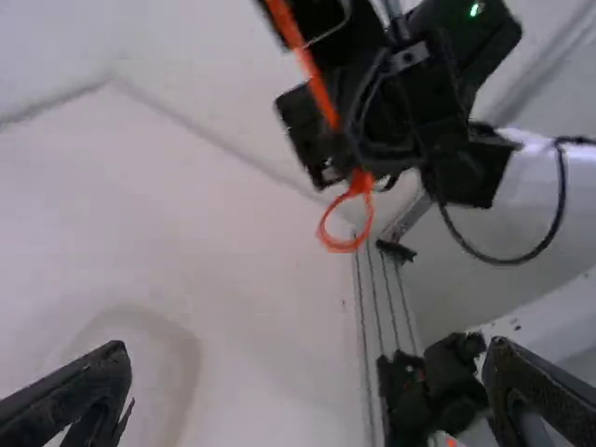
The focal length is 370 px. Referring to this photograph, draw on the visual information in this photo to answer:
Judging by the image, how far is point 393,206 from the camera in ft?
3.110

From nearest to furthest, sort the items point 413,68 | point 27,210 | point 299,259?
point 413,68 < point 27,210 < point 299,259

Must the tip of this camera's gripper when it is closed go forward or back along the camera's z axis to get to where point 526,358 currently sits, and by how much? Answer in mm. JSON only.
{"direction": "back", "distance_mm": 17}

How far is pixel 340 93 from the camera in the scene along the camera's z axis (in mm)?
170

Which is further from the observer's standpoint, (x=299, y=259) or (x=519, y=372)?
(x=299, y=259)

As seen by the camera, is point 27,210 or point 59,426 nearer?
point 59,426

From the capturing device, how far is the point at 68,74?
2.253 ft

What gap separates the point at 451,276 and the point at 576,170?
80.3cm

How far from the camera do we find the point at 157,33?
2.570 feet

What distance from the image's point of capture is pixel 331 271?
0.770m

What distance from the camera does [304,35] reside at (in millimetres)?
201

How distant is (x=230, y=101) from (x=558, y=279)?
1.000m

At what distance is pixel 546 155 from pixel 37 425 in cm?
33.5

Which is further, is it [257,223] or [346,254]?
[346,254]

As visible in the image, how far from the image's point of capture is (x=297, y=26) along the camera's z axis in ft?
0.650

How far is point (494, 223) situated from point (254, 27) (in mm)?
749

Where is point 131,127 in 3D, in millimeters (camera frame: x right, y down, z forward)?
(-364, -209, 753)

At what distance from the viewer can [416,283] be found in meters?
1.065

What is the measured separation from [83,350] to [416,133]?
0.394 meters

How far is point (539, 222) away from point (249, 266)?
0.761 m

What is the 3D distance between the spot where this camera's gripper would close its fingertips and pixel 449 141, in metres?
0.158

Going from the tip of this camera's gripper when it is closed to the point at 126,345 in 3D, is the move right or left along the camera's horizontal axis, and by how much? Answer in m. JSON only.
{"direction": "left", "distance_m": 0.209}

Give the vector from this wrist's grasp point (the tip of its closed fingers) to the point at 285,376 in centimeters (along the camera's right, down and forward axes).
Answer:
(-3.0, 17.7, 41.7)

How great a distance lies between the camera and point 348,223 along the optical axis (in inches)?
38.40

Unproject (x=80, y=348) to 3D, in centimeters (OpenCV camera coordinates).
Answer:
(-23.8, 12.8, 38.0)

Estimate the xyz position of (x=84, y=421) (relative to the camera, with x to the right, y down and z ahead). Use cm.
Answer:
(-5.0, 4.4, 8.1)

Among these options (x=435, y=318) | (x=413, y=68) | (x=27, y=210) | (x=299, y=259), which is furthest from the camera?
(x=435, y=318)
